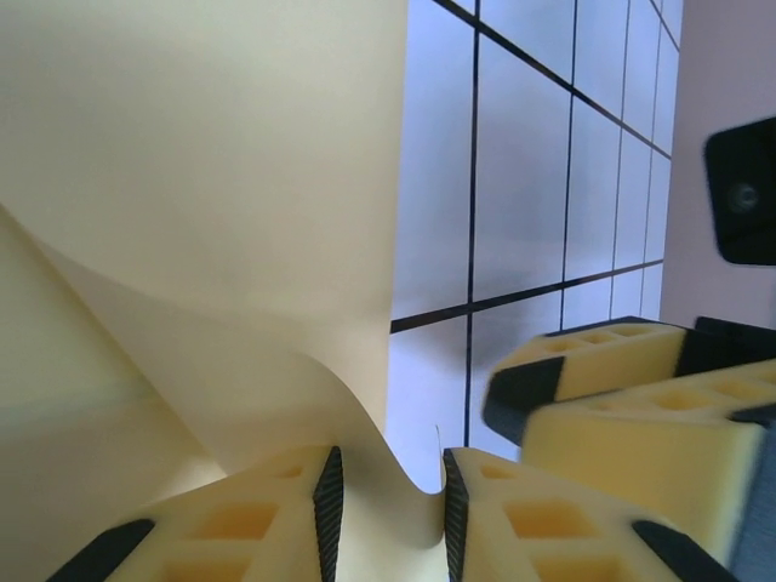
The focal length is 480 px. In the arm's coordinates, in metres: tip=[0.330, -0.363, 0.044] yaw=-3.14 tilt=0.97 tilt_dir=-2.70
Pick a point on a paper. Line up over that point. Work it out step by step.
Paper: pixel (218, 182)
Going straight down, the gripper lands at: (301, 436)
Offset right in the image: about -0.016 m
Offset up in the image: about 0.056 m
Image right, in the arm's axes = (cos(yaw), sin(yaw)) = (cos(-3.14), sin(-3.14)) = (-1.000, -0.002)
Image up, in the arm's axes = (-sin(yaw), cos(yaw)) = (0.002, -1.000)
Move = offset right * image right + offset up * image up = -0.016 * (-1.000, -0.002) + 0.056 * (0.002, -1.000) = (0.016, -0.056) m
Target = tip + move = (0.330, -0.363) + (0.016, -0.056) = (0.346, -0.419) m
Length of the move = sqrt(0.016^2 + (-0.056)^2) = 0.058 m
Lined up already (within 0.02 m)? 0.058 >= 0.02, so no
